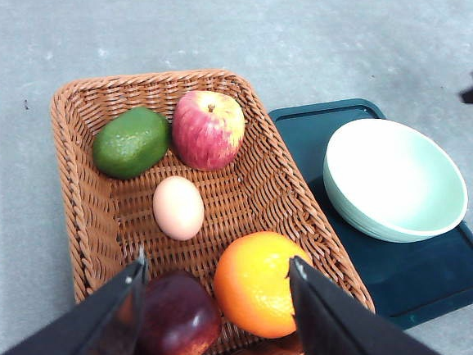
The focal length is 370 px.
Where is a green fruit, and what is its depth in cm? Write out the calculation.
Position in the image: (132, 143)
Edges: (96, 166), (166, 120)
Apparent size = √((166 − 96)² + (166 − 120)²) = 84 px
Real size ≈ 7.9 cm
Depth = focal length × real size / apparent size = 370 × 7.9 / 84 = 34.8 cm
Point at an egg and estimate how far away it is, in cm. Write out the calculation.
Position in the image: (177, 200)
Edges: (178, 176), (178, 239)
Apparent size = 239 − 176 = 63 px
Real size ≈ 5.6 cm
Depth = focal length × real size / apparent size = 370 × 5.6 / 63 = 32.9 cm
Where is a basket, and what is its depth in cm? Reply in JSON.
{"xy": [261, 192], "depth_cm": 36.0}
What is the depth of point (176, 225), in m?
0.31
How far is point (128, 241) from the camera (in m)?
0.33
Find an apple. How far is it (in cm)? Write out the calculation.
Position in the image: (208, 118)
Edges: (208, 91), (208, 170)
Apparent size = 170 − 91 = 79 px
Real size ≈ 7.6 cm
Depth = focal length × real size / apparent size = 370 × 7.6 / 79 = 35.6 cm
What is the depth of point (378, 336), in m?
0.08
